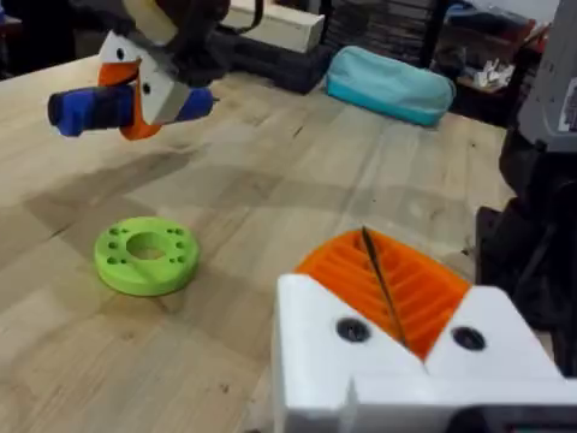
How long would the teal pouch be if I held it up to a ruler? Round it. 23 centimetres
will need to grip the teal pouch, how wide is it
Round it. 10 centimetres
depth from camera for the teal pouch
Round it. 81 centimetres
